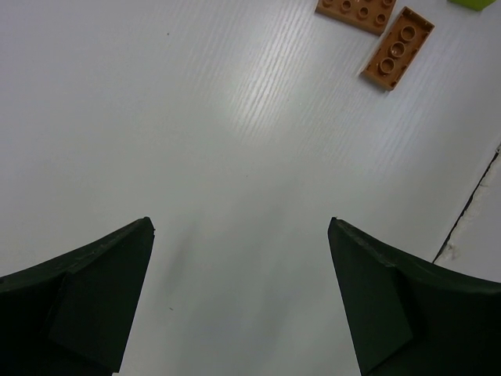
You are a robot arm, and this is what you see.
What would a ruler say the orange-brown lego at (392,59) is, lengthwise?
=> 6.7 cm
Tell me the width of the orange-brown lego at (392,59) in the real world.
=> 3.1 cm
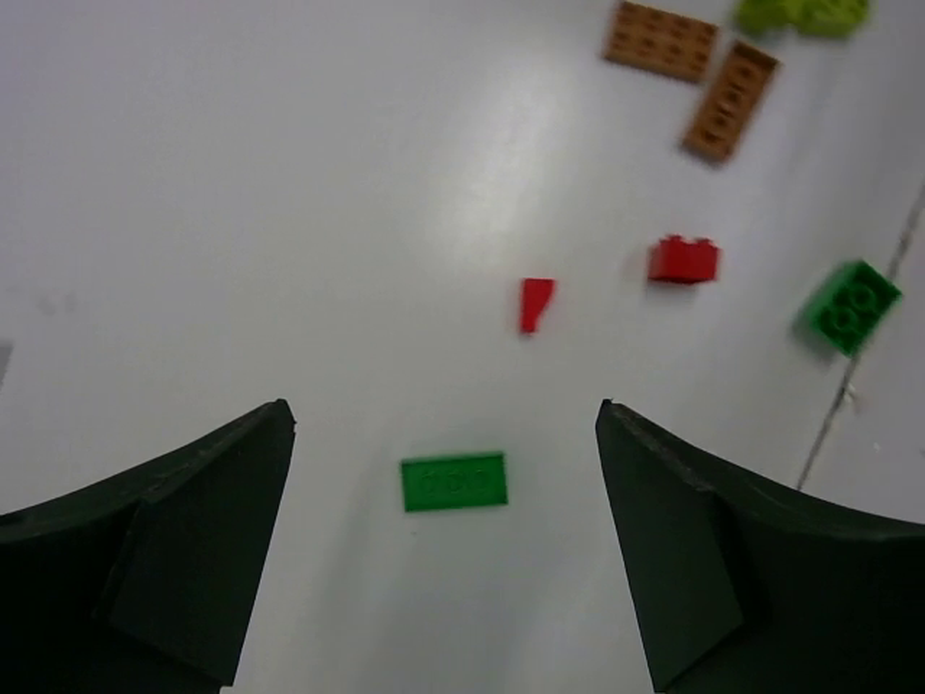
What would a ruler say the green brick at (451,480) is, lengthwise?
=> 6.3 cm
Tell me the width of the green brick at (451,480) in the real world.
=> 3.3 cm
